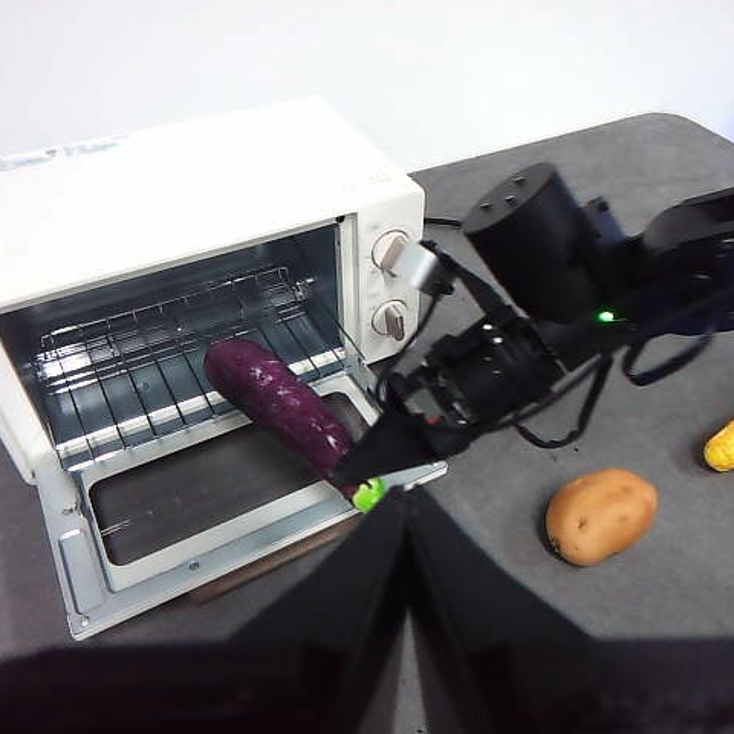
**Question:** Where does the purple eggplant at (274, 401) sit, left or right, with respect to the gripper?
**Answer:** Left, as far as I can tell.

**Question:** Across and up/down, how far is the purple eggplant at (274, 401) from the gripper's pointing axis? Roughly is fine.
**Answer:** It's 0.10 m to the left and 0.14 m down.

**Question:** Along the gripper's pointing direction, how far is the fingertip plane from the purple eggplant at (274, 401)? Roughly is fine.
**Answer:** Approximately 0.39 m.

